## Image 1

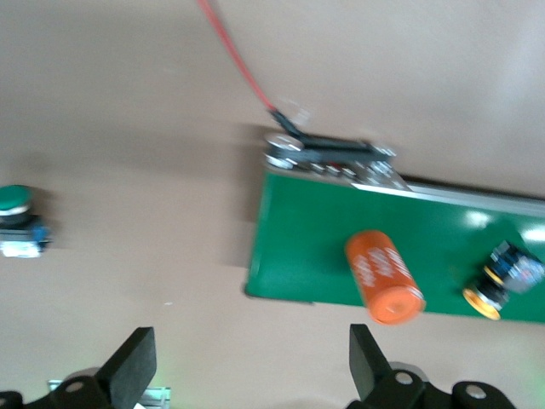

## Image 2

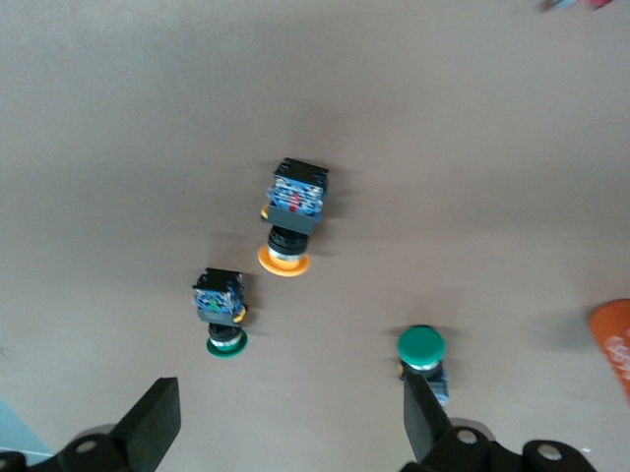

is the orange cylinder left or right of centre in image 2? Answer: right
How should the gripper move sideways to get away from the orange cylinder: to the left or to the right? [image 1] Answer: left
